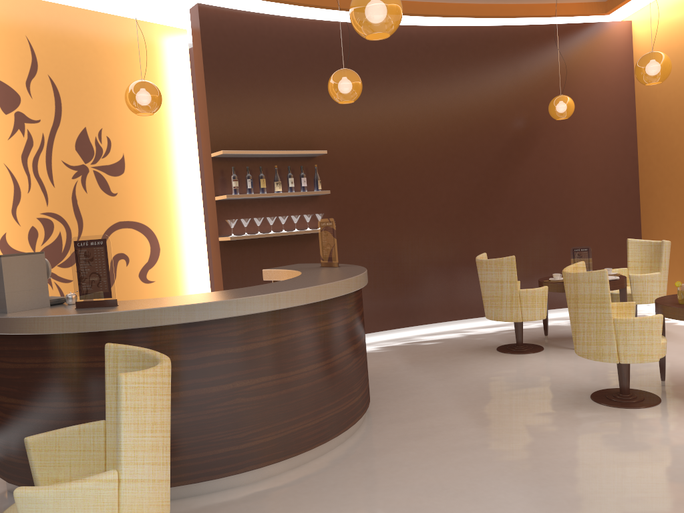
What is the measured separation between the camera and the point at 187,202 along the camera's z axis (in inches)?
266

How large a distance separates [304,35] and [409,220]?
250 cm

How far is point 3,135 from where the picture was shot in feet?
17.7

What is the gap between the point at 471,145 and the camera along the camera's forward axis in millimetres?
7526

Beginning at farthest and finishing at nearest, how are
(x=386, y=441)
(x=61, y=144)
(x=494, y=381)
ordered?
1. (x=61, y=144)
2. (x=494, y=381)
3. (x=386, y=441)

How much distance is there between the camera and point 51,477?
2538mm

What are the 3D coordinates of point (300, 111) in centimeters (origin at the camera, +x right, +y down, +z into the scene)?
(-47, -164, 670)

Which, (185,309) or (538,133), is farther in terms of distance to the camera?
(538,133)

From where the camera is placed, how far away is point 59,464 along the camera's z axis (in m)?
2.57

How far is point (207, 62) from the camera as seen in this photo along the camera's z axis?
608cm

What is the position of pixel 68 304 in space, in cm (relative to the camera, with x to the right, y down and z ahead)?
(-169, 30, 366)

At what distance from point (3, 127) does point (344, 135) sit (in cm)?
350

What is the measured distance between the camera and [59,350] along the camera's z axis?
10.7 ft

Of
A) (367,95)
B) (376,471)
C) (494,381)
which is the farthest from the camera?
(367,95)

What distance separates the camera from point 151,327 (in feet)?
10.6

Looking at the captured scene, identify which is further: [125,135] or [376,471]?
[125,135]

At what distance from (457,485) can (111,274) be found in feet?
7.44

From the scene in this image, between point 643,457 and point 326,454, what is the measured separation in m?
1.88

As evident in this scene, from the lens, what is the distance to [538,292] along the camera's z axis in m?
5.85

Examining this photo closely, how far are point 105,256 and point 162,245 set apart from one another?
3200 mm

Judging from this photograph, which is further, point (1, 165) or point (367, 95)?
point (367, 95)

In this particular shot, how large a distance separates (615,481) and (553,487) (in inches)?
13.3

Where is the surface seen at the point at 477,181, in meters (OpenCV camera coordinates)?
(1.73, -0.96, 7.57)
